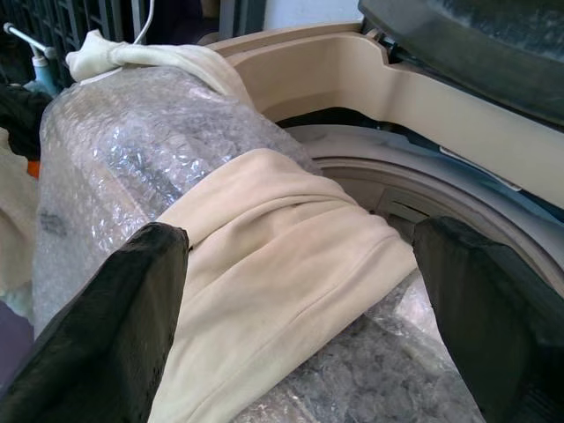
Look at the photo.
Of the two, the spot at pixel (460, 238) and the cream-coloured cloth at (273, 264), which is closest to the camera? the spot at pixel (460, 238)
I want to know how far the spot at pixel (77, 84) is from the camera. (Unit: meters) 0.279 m
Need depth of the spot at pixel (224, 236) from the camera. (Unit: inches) 5.5 in
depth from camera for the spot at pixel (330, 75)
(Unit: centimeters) 44.0 cm
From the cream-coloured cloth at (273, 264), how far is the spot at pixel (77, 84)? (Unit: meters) 0.245 m
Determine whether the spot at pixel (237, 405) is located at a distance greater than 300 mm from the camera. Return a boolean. false
